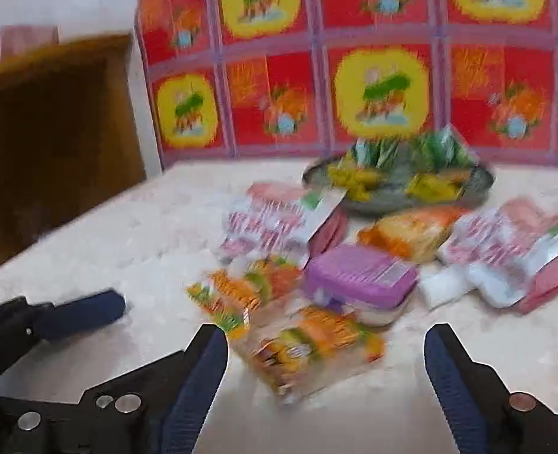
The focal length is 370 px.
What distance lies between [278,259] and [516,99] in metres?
0.34

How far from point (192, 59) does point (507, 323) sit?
1.671ft

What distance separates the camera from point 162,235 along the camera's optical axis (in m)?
0.30

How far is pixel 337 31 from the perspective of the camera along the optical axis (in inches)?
15.38

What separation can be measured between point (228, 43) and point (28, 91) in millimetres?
440

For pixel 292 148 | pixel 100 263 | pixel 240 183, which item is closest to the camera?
pixel 100 263

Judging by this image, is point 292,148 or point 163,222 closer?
point 163,222

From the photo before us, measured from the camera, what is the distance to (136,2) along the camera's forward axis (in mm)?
478

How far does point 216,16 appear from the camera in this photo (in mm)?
443

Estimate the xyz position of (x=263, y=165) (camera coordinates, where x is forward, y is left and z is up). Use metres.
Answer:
(0.460, 0.020, 0.077)

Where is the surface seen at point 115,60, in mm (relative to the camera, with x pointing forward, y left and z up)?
(515, 276, 269)

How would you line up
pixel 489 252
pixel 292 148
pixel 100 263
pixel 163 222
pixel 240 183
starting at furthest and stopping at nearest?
pixel 292 148 > pixel 240 183 > pixel 163 222 > pixel 100 263 > pixel 489 252

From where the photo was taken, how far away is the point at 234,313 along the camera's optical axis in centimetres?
15.8

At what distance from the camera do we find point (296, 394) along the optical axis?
0.431 feet

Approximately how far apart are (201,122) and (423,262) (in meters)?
0.42

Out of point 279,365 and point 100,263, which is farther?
point 100,263

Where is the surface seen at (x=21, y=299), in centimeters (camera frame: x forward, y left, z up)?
(17.4, 15.5, -4.1)

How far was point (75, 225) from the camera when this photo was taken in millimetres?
366

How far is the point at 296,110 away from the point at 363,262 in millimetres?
329

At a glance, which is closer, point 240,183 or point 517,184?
point 517,184

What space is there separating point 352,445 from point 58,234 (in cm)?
36.2

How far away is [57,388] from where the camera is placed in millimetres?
148

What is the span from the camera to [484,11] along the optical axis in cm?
30.7
